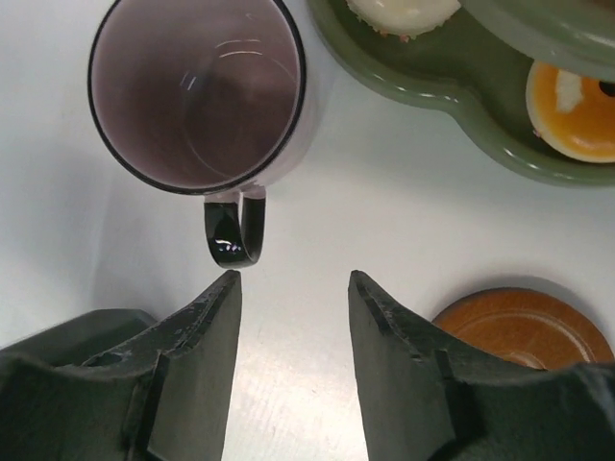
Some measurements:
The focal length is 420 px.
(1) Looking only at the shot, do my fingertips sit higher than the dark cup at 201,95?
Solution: No
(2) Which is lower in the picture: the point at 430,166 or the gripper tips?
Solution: The gripper tips
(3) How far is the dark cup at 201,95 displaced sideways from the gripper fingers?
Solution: Left by 5.7 cm
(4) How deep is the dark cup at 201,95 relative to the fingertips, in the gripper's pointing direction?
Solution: 13.8 cm
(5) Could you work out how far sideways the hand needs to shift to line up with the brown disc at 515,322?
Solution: Right by 12.3 cm
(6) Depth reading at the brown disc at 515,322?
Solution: 23.2 cm
